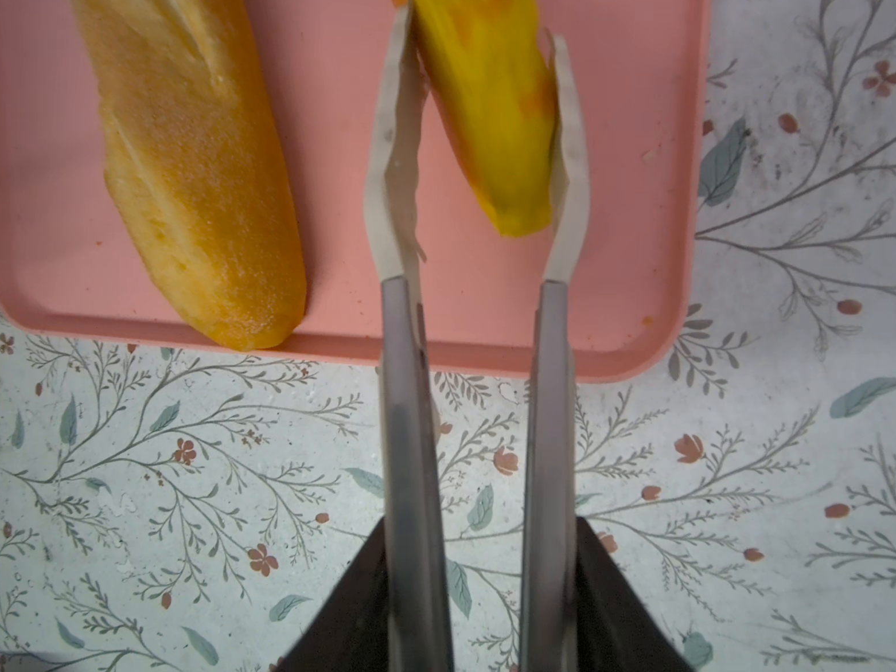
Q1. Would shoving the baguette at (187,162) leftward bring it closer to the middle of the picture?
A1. no

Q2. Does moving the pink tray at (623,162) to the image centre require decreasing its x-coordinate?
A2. yes

